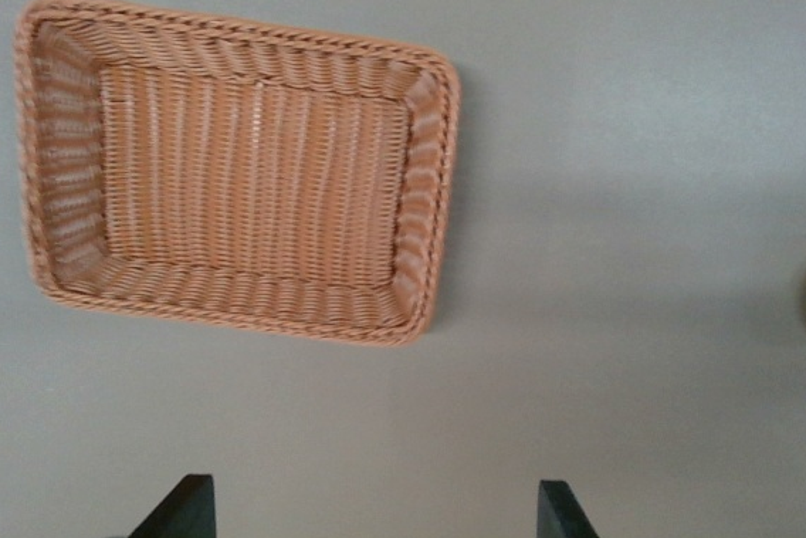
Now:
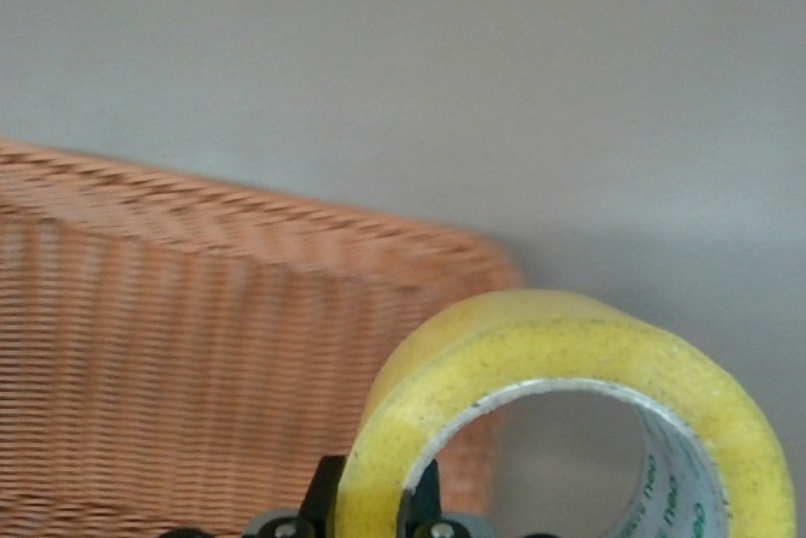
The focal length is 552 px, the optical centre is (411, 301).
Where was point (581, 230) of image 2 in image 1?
[506, 50]
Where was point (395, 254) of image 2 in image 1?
[382, 66]
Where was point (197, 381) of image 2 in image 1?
[259, 174]
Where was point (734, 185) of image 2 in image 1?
[609, 11]
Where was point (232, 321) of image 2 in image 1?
[278, 130]
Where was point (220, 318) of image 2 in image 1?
[270, 129]
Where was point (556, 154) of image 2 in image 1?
out of view
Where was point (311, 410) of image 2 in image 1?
[335, 189]
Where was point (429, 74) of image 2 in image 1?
out of view
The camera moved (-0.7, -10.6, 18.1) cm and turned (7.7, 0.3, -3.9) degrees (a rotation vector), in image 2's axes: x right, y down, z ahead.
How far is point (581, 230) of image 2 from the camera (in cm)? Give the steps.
Match in image 1: (506, 50)
Lens distortion: small
With the camera's turn undone = (506, 50) rotated by (-7.7, -0.3, 3.9) degrees = (512, 141)
Parallax in y = 141 − 230 = -89 px
Pixels from centre = 141 − 301 = -160 px
Depth = (focal length × move down − pixels from centre × move ahead) / parallax = (552 × (-10.6) − (-160) × 18.1) / (-89) = (-5851.2 − (-2896)) / (-89) = -2955.2 / (-89) = 33.2 cm
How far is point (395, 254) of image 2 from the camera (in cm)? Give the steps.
Match in image 1: (382, 66)
Lens distortion: small
With the camera's turn undone = (382, 66) rotated by (-7.7, -0.3, 3.9) degrees = (393, 148)
Parallax in y = 148 − 254 = -106 px
Pixels from centre = 148 − 301 = -153 px
Depth = (focal length × move down − pixels from centre × move ahead) / parallax = (552 × (-10.6) − (-153) × 18.1) / (-106) = (-5851.2 − (-2769.3)) / (-106) = -3081.9 / (-106) = 29.1 cm
